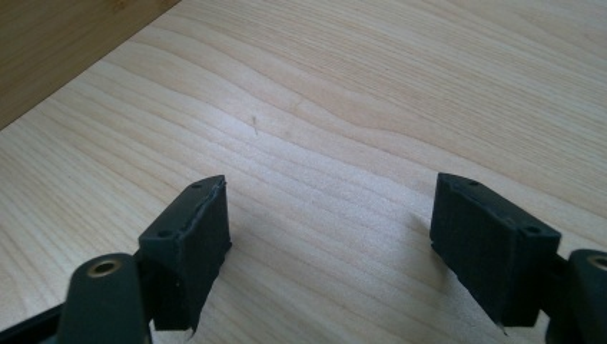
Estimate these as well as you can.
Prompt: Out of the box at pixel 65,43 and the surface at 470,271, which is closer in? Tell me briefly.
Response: The surface at 470,271 is closest.

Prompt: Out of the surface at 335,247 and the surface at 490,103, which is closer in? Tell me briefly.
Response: The surface at 335,247 is closest.

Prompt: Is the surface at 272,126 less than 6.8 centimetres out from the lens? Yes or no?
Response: no

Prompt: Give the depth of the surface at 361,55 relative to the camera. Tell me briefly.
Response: Estimated at 15.1 centimetres.

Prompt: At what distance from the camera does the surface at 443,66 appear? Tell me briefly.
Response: Around 14.6 centimetres.

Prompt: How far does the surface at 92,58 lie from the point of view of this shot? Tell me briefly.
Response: Its depth is about 14.6 centimetres.

